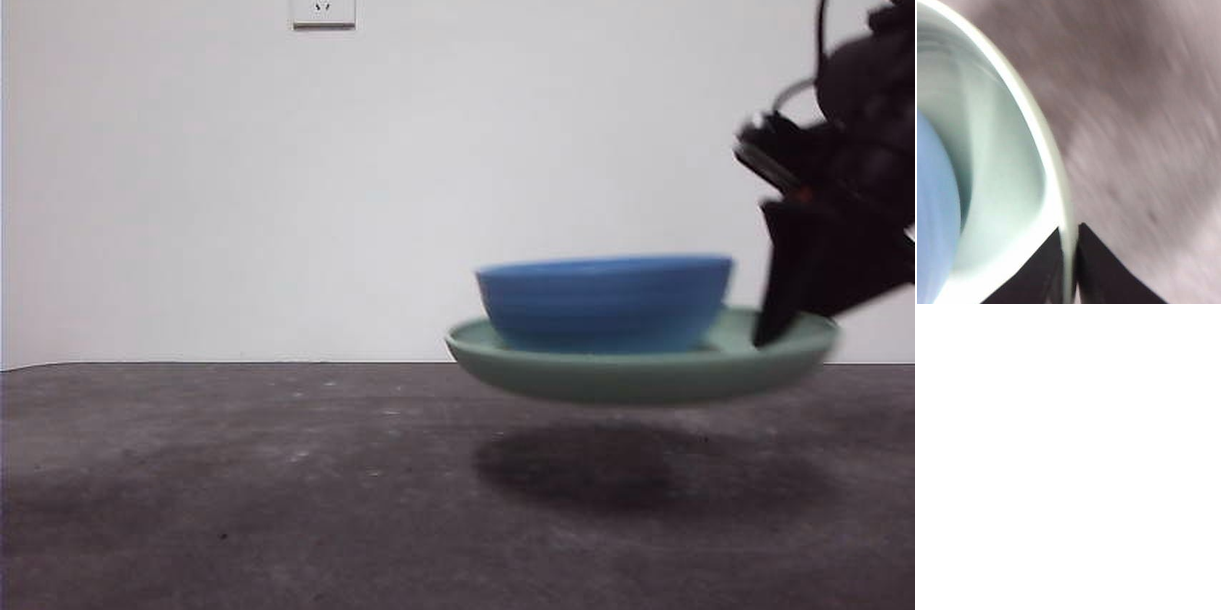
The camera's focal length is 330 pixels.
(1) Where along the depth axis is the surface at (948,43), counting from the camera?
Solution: 14.6 centimeters.
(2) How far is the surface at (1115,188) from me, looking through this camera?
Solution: 18.5 centimeters.
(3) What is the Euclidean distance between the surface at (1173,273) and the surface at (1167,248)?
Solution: 1.4 centimeters.
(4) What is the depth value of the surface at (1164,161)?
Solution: 17.1 centimeters.
